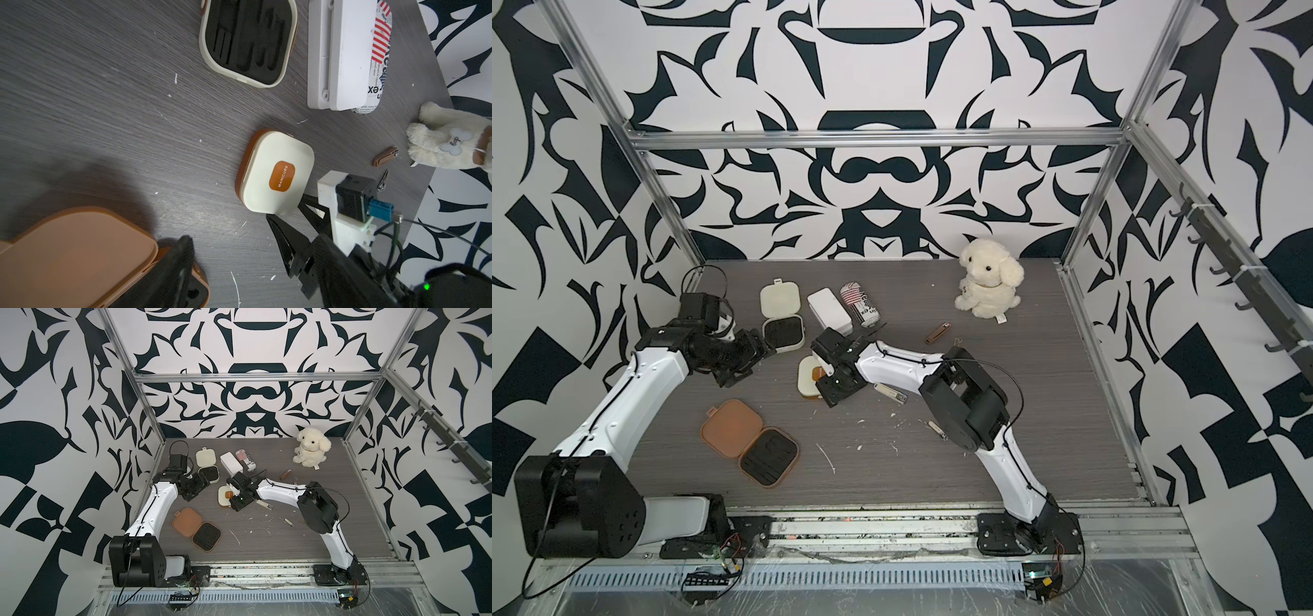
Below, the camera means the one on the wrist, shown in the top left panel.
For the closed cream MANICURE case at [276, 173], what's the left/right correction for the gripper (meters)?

right 0.036 m

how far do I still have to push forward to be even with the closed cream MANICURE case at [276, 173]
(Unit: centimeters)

12.9 cm

